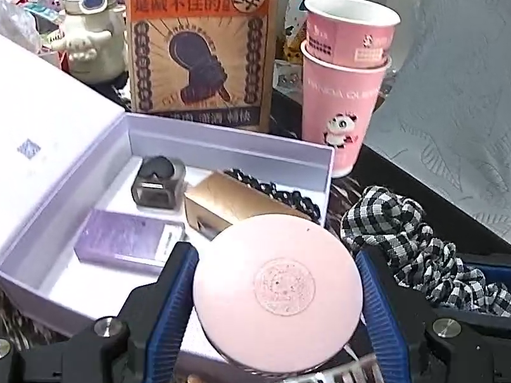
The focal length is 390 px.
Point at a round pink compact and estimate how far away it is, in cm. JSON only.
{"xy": [278, 290], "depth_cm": 10.3}
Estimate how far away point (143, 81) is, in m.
0.38
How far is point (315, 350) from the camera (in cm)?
9.5
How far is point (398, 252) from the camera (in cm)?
11.6
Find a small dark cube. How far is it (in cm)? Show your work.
Location: (158, 178)
Edge pixels: (134, 179), (183, 185)
Size in pixels = sqrt((183 - 134)^2 + (185 - 179)^2) = 49 px
True size ≈ 4.6 cm
Depth = focal length * true size / size in pixels = 390 * 4.6 / 49 = 36.6 cm
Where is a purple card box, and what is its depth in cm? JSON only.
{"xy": [129, 237], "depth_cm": 30.5}
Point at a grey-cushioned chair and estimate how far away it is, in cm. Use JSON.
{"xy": [483, 110], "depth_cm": 77.1}
